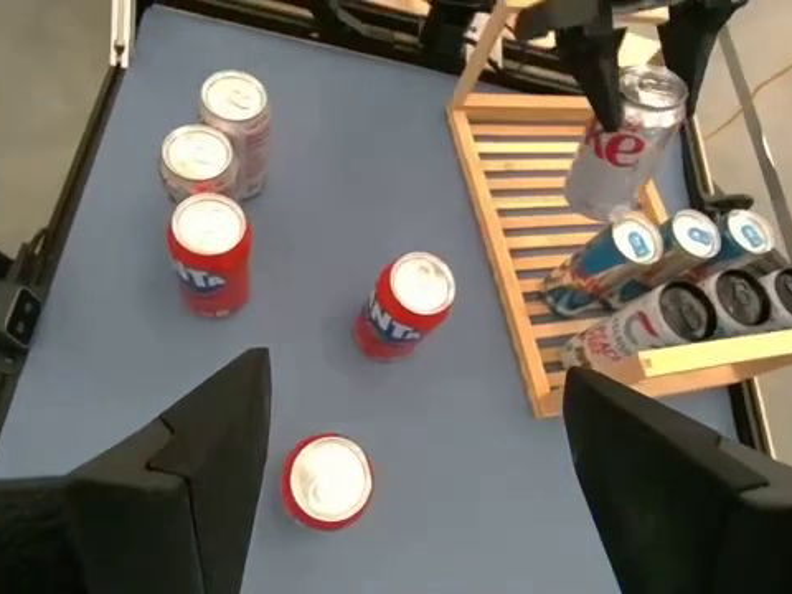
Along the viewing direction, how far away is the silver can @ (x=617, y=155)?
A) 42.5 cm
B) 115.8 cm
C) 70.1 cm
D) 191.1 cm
A
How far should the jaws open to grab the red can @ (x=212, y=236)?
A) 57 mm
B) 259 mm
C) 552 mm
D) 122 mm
A
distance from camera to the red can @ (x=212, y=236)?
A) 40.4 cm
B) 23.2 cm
A
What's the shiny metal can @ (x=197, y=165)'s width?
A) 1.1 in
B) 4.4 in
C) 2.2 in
C
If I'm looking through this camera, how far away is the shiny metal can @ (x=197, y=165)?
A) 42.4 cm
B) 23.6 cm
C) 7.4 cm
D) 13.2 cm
A
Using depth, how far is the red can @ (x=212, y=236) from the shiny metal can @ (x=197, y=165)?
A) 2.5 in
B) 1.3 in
A
